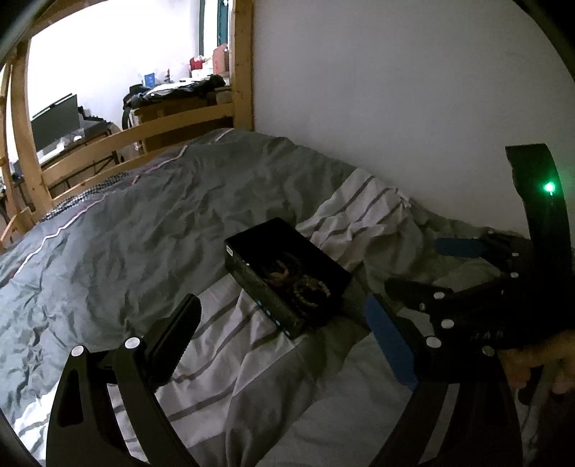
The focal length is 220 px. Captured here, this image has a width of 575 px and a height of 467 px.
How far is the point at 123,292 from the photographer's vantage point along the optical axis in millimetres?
330

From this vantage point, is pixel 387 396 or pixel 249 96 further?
pixel 249 96

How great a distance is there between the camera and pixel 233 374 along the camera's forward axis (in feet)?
0.847

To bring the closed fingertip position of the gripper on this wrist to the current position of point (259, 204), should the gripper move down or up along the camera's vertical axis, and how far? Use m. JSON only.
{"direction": "up", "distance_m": 0.115}

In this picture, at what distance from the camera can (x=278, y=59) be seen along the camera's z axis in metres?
0.719

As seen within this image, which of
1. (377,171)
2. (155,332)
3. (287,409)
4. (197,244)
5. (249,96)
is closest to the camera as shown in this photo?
(155,332)

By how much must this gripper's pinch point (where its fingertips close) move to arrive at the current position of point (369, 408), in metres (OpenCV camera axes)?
(0.082, 0.130, 0.026)

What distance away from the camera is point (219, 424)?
196 mm

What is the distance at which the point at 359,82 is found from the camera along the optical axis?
21.12 inches

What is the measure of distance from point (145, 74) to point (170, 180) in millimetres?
1641

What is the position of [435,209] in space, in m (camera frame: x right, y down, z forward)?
(0.441, -0.085, 0.539)

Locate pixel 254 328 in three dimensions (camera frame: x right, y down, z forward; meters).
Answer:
(-0.044, 0.131, 0.303)

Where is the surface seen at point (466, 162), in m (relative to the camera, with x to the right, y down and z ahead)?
(0.471, -0.200, 0.405)

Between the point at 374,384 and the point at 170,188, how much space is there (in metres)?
0.626

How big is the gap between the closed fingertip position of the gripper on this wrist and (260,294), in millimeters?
187

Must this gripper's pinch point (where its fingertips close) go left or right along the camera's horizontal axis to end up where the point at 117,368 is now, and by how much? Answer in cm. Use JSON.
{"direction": "left", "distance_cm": 5.9}

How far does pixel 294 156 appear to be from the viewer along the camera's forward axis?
634 millimetres

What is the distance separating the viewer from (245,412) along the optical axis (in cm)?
20.0

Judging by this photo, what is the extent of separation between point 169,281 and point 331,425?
34.1 cm

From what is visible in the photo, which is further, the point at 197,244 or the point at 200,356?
the point at 197,244

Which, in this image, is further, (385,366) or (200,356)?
(200,356)

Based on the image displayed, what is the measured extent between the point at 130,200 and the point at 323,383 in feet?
2.048

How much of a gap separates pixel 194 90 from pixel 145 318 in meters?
0.990

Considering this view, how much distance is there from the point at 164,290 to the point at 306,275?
0.253 m

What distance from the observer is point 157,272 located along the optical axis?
0.367m

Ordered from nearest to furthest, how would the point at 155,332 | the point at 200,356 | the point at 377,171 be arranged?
the point at 155,332 < the point at 200,356 < the point at 377,171

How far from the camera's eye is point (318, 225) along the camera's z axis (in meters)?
0.463
